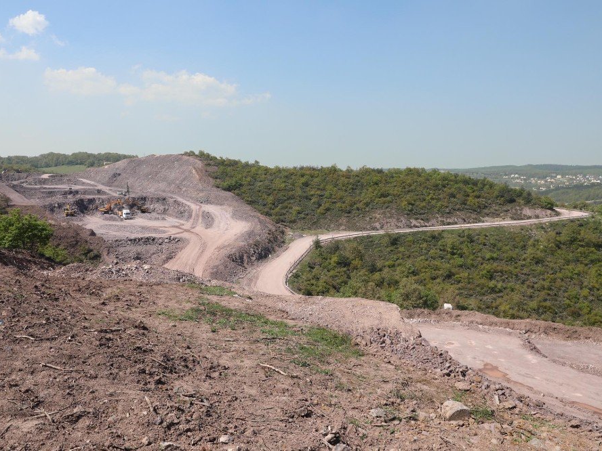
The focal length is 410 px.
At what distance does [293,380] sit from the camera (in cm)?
969

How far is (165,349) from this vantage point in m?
10.1

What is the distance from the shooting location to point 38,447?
5799 millimetres

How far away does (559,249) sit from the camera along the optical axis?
3633 centimetres

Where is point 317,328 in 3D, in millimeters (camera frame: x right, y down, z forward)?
(595, 3715, 14873)

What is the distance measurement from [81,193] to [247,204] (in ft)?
80.7

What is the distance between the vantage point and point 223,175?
6369 centimetres

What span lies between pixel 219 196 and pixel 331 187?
599 inches

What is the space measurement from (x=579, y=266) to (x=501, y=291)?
8.29 m

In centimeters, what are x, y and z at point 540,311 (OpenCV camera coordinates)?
(1591, 570, 2758)

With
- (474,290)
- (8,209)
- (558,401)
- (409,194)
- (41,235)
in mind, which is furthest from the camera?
(409,194)

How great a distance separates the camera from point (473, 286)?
3082cm

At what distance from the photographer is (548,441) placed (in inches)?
339

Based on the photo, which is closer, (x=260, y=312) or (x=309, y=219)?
(x=260, y=312)

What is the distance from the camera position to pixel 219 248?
118 ft

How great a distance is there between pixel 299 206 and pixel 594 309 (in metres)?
32.2

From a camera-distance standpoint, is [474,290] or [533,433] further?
[474,290]

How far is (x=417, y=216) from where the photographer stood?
46.7m

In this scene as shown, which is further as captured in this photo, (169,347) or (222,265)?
(222,265)

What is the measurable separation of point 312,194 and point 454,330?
3706cm

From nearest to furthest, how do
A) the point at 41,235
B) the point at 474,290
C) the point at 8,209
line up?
the point at 41,235 → the point at 474,290 → the point at 8,209

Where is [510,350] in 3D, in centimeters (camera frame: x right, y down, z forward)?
(868, 520, 1723)

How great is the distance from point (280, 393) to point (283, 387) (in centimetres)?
32
